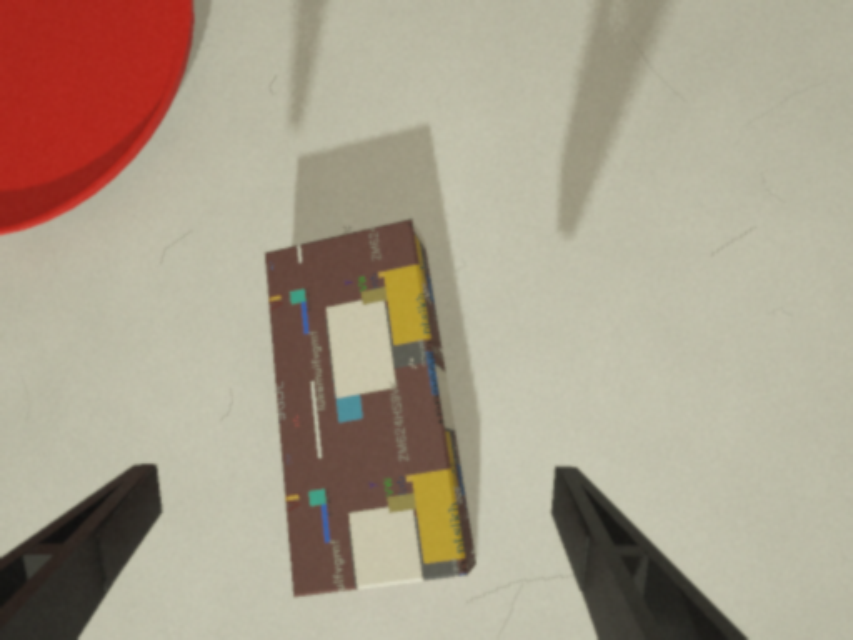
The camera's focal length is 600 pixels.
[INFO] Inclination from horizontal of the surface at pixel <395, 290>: 0°
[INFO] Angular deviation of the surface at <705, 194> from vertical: 90°
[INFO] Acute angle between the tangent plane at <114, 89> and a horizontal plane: 0°
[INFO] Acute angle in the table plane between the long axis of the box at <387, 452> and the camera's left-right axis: 81°
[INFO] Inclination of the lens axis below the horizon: 72°
